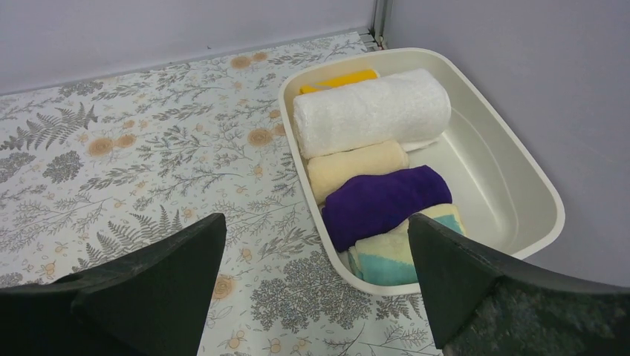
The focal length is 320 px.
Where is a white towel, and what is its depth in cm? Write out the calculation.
Location: (351, 116)
Edges: (297, 135), (449, 101)
Span in the image = sqrt((449 - 297)^2 + (135 - 101)^2) = 156 px
True span ≈ 21.2 cm
Distance = focal length * true span / span in the image = 320 * 21.2 / 156 = 43.5 cm
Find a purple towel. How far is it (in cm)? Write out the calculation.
Location: (373, 203)
Edges: (373, 176), (395, 227)
Span in the image = sqrt((395 - 373)^2 + (227 - 176)^2) = 56 px
True span ≈ 6.9 cm
Distance = focal length * true span / span in the image = 320 * 6.9 / 56 = 39.4 cm
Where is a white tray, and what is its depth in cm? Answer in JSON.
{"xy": [506, 198], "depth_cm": 42.3}
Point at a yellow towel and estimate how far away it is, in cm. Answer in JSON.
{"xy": [377, 159], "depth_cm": 42.3}
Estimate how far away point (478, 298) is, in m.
0.085
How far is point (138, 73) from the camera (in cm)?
62.5
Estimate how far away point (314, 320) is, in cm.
37.4
